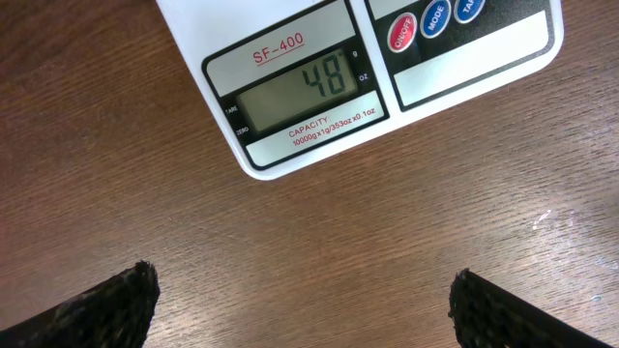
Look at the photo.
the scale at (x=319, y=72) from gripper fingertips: 3.5 inches
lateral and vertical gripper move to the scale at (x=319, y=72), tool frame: right: 0.2 inches and up: 2.0 inches
